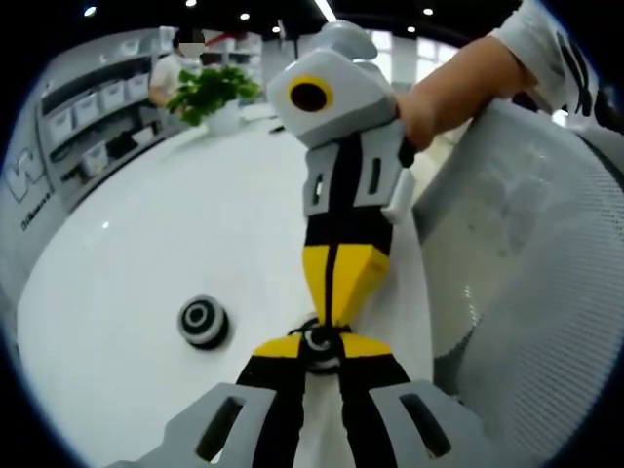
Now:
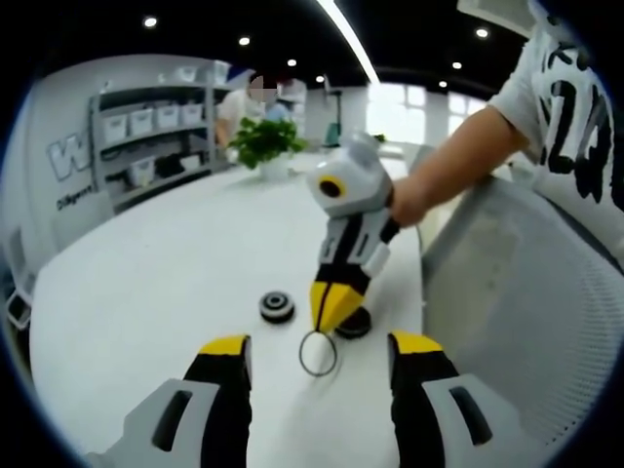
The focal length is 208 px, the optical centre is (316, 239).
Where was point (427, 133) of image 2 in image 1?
[394, 76]
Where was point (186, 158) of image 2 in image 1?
[139, 132]
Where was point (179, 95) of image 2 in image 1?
[125, 70]
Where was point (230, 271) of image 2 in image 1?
[155, 265]
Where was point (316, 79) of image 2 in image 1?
[272, 30]
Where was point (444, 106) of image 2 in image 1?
[412, 51]
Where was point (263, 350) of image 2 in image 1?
[198, 393]
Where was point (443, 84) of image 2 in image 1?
[411, 29]
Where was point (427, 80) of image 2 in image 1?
[394, 25]
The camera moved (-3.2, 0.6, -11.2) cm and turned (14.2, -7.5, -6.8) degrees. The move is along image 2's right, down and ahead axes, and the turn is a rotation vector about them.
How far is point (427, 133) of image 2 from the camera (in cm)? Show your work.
Same point in image 1: (394, 76)
Lens distortion: too large to triangulate
Depth ≈ 389.1 cm
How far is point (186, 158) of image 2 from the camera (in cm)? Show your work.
Same point in image 1: (139, 132)
Lens distortion: too large to triangulate
Depth ≈ 206.8 cm
